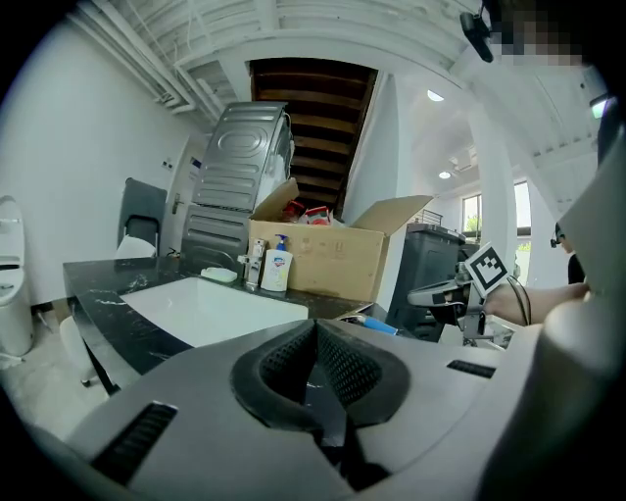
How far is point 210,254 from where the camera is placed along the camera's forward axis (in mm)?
840

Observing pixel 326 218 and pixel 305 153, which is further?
pixel 305 153

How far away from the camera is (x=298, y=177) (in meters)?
2.209

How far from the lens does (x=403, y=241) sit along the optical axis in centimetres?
79.8

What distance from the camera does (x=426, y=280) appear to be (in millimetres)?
897

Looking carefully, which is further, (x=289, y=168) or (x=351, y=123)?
(x=351, y=123)

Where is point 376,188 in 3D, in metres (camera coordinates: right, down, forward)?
(0.531, -0.517, 1.124)

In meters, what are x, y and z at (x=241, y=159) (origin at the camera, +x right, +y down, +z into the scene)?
(-0.467, -0.593, 0.819)

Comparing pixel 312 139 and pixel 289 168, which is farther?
pixel 312 139

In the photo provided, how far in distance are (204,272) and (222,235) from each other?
0.422 metres

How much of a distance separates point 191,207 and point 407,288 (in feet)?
5.333

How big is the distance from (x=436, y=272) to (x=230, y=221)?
1456 millimetres

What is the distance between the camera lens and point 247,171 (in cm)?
82.6

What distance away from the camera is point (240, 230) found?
841 millimetres

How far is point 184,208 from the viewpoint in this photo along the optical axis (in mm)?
2098

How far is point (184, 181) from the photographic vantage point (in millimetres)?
1957

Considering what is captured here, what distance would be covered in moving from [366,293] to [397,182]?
0.693 metres

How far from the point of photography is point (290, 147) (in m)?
1.223

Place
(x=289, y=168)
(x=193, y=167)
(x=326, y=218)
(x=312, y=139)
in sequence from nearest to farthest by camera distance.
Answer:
1. (x=326, y=218)
2. (x=289, y=168)
3. (x=312, y=139)
4. (x=193, y=167)

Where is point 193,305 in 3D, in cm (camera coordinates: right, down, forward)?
(-33.7, 15.5, 33.8)

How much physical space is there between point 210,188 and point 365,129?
7.028 feet

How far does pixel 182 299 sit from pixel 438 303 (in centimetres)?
61.9

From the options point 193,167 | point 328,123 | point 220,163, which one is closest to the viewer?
point 220,163
